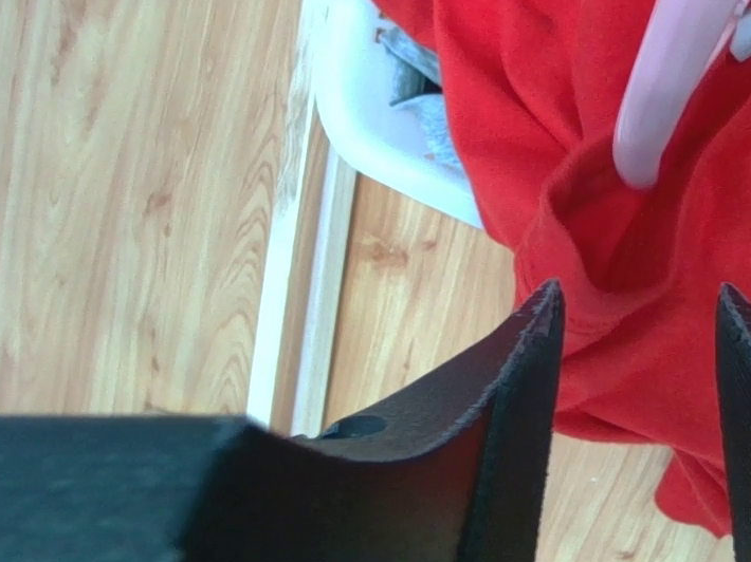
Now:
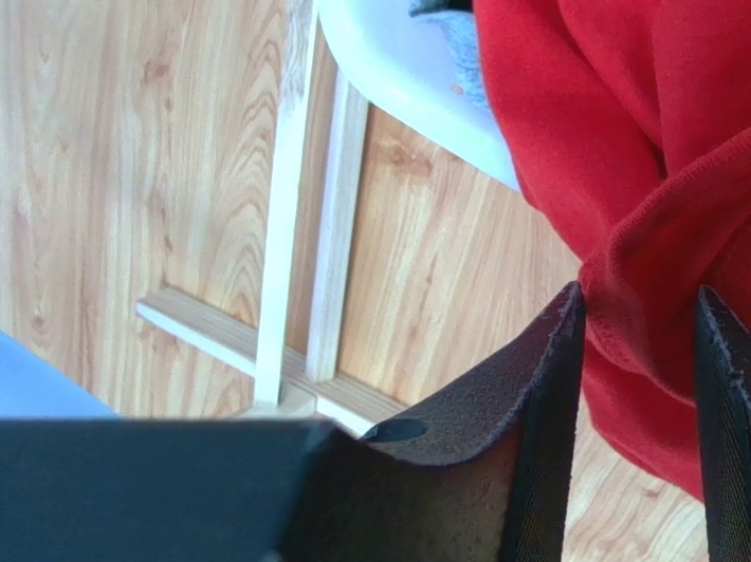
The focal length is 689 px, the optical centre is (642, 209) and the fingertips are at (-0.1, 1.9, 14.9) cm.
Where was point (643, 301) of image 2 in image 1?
[576, 255]
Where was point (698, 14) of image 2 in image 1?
[595, 43]
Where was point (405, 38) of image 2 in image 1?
[387, 122]
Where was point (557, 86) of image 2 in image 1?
[508, 132]
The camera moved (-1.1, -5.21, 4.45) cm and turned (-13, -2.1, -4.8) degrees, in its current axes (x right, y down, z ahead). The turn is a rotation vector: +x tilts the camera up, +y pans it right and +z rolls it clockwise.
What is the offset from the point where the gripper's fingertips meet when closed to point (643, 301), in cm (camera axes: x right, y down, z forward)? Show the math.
Same point in image 1: (576, 255)
Lens distortion: small
Corrected for the turn = (576, 255) rotated by (13, 2.1, 4.8) degrees = (604, 93)
Parallax in y = 93 - 301 = -208 px
Pixels from centre = 93 - 209 = -116 px
Depth = (focal length * move down - pixels from centre * move ahead) / parallax = (689 * (-5.21) - (-116) * 4.45) / (-208) = (-3589.69 - (-516.2)) / (-208) = -3073.49 / (-208) = 14.8 cm
Right of the camera = (x - centre x) * depth / focal length = (643 - 642) * 14.8 / 689 = 0.0 cm
Down from the camera = (y - centre y) * depth / focal length = (301 - 209) * 14.8 / 689 = 2.0 cm
Offset = (right, down, depth) - fingertips = (0.0, 2.0, 14.8) - (-0.1, 1.9, 14.9) = (0.1, 0.1, -0.1) cm
Between the fingers? yes
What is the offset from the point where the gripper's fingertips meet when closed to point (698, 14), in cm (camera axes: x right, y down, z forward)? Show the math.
Same point in image 1: (595, 43)
Lens distortion: small
Corrected for the turn = (595, 43) rotated by (13, 2.1, 4.8) degrees = (640, -137)
Parallax in y = -137 - 14 = -151 px
Pixels from centre = -137 - 209 = -346 px
Depth = (focal length * move down - pixels from centre * move ahead) / parallax = (689 * (-5.21) - (-346) * 4.45) / (-151) = (-3589.69 - (-1539.7)) / (-151) = -2049.99 / (-151) = 13.6 cm
Right of the camera = (x - centre x) * depth / focal length = (698 - 642) * 13.6 / 689 = 1.1 cm
Down from the camera = (y - centre y) * depth / focal length = (14 - 209) * 13.6 / 689 = -3.8 cm
Offset = (right, down, depth) - fingertips = (1.1, -3.8, 13.6) - (-0.1, 1.9, 14.9) = (1.2, -5.7, -1.3) cm
Between the fingers? no
